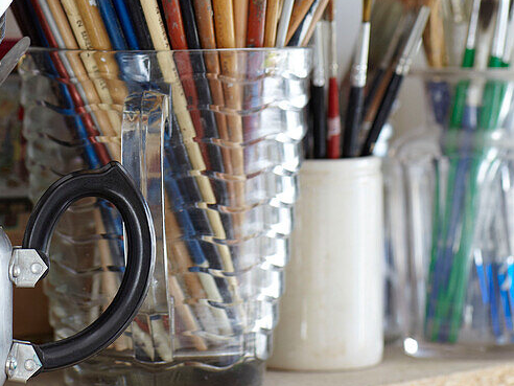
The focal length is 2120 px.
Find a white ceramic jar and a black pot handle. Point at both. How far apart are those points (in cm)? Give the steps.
White ceramic jar: pixel (333, 271), depth: about 107.2 cm
Black pot handle: pixel (135, 259), depth: about 92.4 cm
Difference in the image plane: about 10.5 cm
Depth difference = 107.2 - 92.4 = 14.8 cm
Straight-line distance = sqrt(difference in the image plane^2 + depth difference^2) = sqrt(10.5^2 + 14.8^2) = 18.1 cm
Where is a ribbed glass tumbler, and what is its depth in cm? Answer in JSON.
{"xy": [191, 197], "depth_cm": 98.8}
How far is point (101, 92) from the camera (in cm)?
98.9
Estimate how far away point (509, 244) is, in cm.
114.9
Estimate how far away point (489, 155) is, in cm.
115.5
